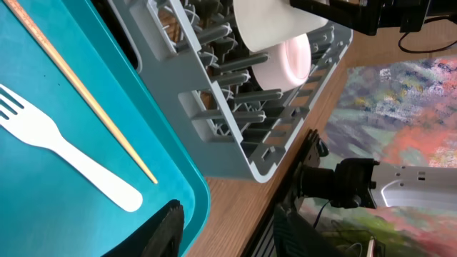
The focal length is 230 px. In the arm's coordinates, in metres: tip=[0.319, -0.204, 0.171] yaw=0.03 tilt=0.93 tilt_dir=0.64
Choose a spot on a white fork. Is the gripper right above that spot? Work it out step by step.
White fork: at (31, 125)
Spot straight below the gripper: (90, 166)
Error right in the picture ≈ -0.043 m
Error up in the picture ≈ 0.036 m
Picture right, in the arm's axes = (cos(yaw), sin(yaw)) = (cos(0.03), sin(0.03)) = (1.000, 0.030)
Picture up, in the arm's axes = (-sin(yaw), cos(yaw)) = (-0.030, 1.000)
Move = error right * picture right + error up * picture up = -0.043 * (1.000, 0.030) + 0.036 * (-0.030, 1.000) = (-0.044, 0.035) m
Target = tip + move = (0.319, -0.204) + (-0.044, 0.035) = (0.275, -0.169) m
Length of the move = sqrt((-0.044)^2 + 0.035^2) = 0.056 m
Lined up (within 0.02 m)? 0.056 >= 0.02, so no
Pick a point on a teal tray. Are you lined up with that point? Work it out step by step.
Teal tray: at (62, 220)
Spot straight below the gripper: (90, 166)
Error right in the picture ≈ -0.019 m
Error up in the picture ≈ -0.046 m
Picture right, in the arm's axes = (cos(yaw), sin(yaw)) = (cos(0.03), sin(0.03)) = (1.000, 0.030)
Picture up, in the arm's axes = (-sin(yaw), cos(yaw)) = (-0.030, 1.000)
Move = error right * picture right + error up * picture up = -0.019 * (1.000, 0.030) + (-0.046) * (-0.030, 1.000) = (-0.018, -0.047) m
Target = tip + move = (0.319, -0.204) + (-0.018, -0.047) = (0.301, -0.251) m
Length of the move = sqrt((-0.018)^2 + (-0.047)^2) = 0.050 m
Lined up (within 0.02 m)? 0.050 >= 0.02, so no
